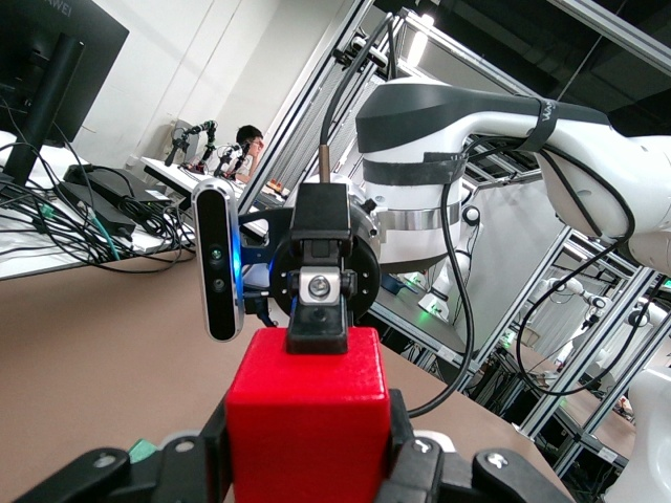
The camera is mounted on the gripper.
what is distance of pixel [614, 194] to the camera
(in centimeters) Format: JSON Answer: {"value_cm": 39.4}
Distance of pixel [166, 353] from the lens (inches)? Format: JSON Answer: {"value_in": 24.5}
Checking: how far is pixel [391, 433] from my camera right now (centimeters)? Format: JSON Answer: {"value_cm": 12.6}
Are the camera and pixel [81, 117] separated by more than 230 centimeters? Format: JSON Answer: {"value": false}
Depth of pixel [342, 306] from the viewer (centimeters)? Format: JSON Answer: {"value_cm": 15.3}
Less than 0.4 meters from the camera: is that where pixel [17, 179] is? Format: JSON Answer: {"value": false}
